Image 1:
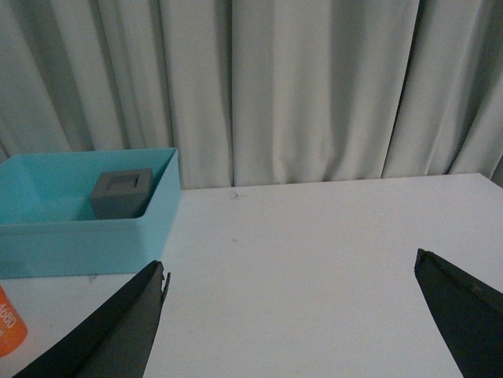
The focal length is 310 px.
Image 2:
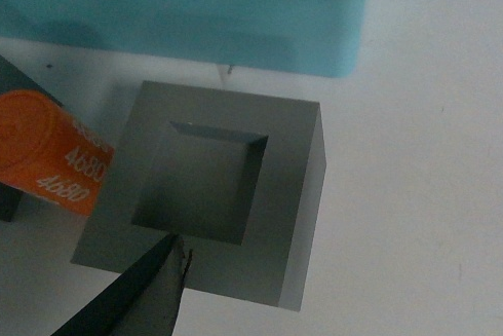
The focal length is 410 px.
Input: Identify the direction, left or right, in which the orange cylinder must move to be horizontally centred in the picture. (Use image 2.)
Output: Right
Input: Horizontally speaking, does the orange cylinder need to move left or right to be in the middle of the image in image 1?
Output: Right
